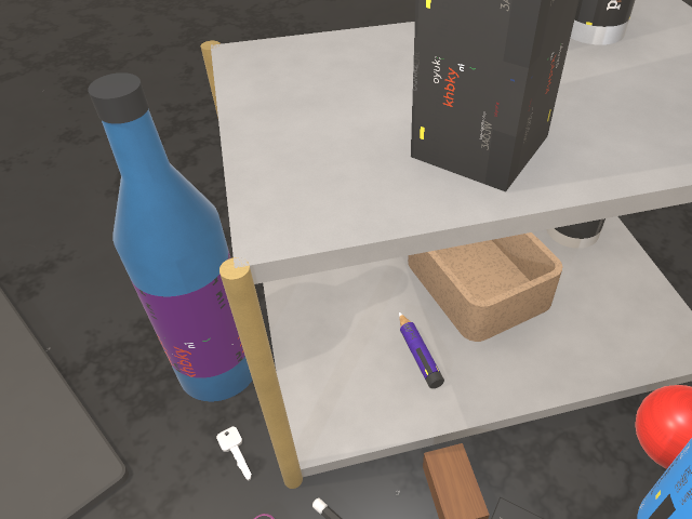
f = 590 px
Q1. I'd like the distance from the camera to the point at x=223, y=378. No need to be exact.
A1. 53cm

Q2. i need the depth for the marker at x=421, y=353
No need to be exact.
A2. 54cm

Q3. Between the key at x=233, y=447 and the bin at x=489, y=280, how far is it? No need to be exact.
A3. 30cm

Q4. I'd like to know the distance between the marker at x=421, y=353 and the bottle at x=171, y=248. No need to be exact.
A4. 25cm

